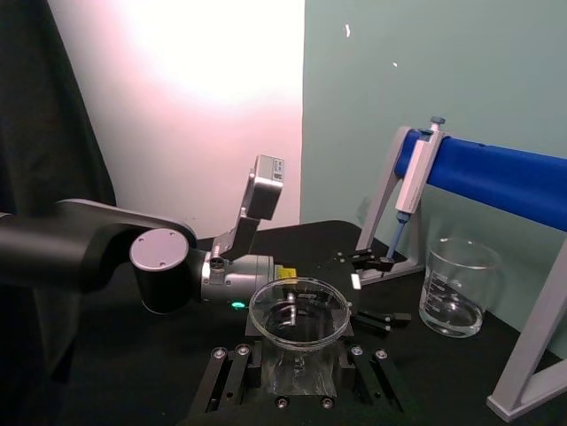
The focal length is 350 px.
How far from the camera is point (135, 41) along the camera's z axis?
865mm

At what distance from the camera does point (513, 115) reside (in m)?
0.480

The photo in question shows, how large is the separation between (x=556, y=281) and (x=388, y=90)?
1.610 feet

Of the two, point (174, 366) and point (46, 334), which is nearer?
point (174, 366)

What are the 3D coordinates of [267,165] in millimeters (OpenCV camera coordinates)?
(-11, -38, 281)

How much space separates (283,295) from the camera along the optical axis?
17.5 centimetres

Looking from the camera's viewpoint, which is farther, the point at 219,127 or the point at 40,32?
the point at 219,127

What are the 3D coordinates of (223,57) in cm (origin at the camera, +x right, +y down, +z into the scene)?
(-15.7, -42.4, 94.5)

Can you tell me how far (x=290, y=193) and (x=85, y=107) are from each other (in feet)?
2.056

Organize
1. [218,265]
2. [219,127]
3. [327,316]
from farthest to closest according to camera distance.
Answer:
[219,127], [218,265], [327,316]

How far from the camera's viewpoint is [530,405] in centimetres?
37.9

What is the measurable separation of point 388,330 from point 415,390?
0.387 feet

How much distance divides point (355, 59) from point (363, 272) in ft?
1.611

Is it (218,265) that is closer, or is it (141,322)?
(218,265)

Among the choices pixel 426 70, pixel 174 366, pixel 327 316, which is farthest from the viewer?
pixel 426 70

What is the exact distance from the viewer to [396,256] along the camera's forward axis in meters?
0.721

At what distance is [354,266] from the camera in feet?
1.388

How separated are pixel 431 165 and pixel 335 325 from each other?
0.389m

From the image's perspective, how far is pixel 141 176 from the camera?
0.988 meters

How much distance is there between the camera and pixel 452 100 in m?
0.570

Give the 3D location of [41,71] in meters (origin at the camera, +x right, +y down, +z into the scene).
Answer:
(-0.509, -0.301, 0.733)

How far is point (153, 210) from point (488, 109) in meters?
0.876

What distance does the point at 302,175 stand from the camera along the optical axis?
1.139 metres
